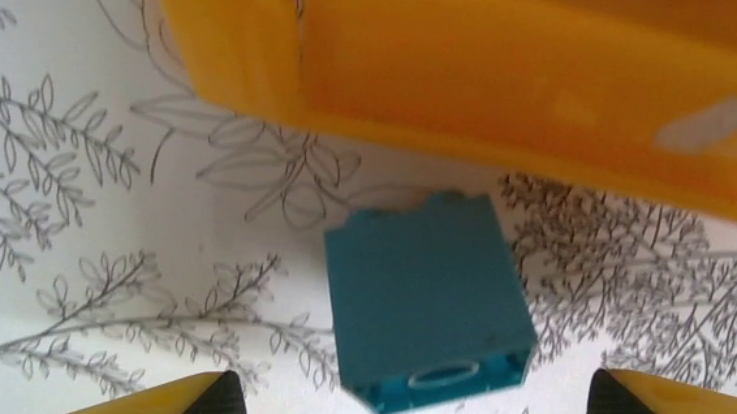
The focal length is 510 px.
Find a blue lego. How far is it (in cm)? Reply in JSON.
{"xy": [426, 302], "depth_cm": 8.4}
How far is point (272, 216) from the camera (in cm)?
10.4
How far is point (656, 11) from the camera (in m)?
0.09
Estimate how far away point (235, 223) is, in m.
0.10
